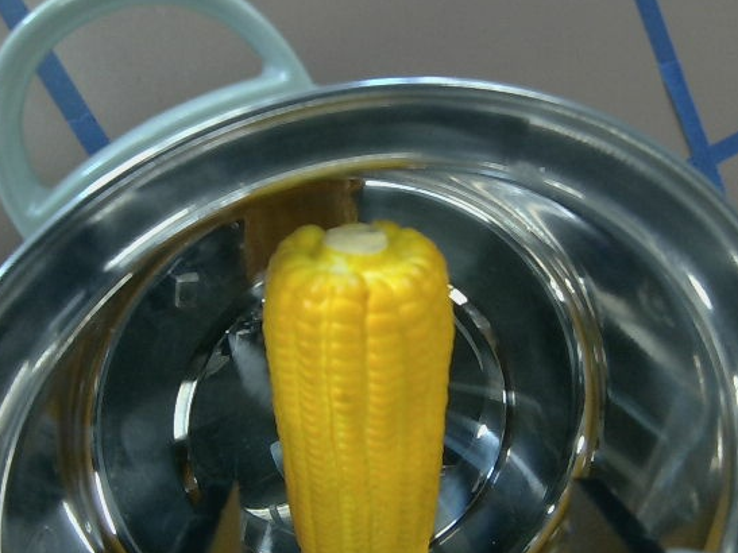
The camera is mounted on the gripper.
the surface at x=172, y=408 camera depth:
9.2in.
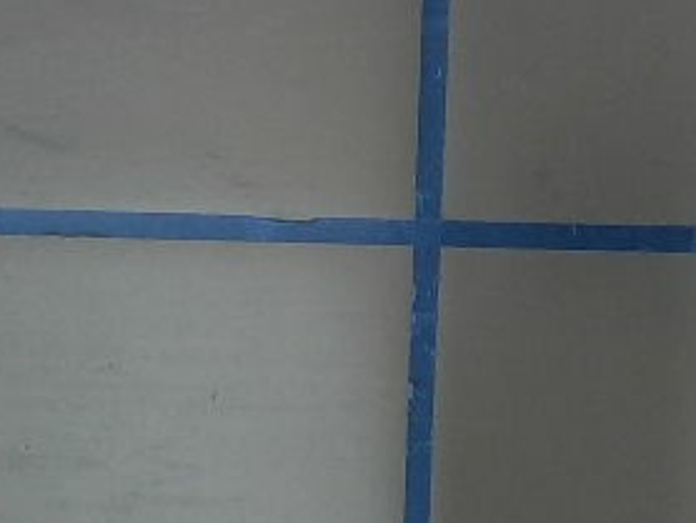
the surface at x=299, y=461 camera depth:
17.3in.
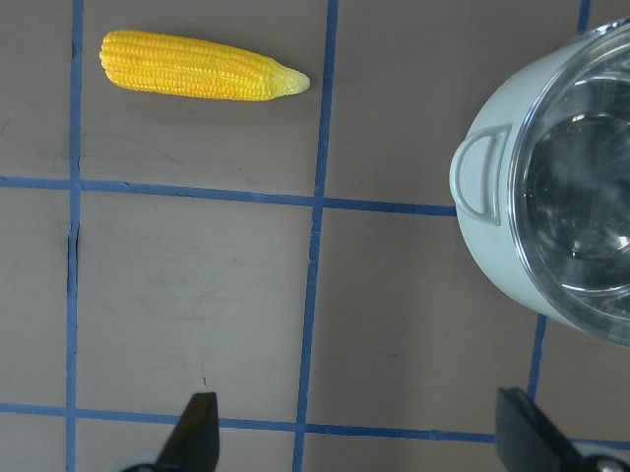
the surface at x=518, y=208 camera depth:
12.6in.
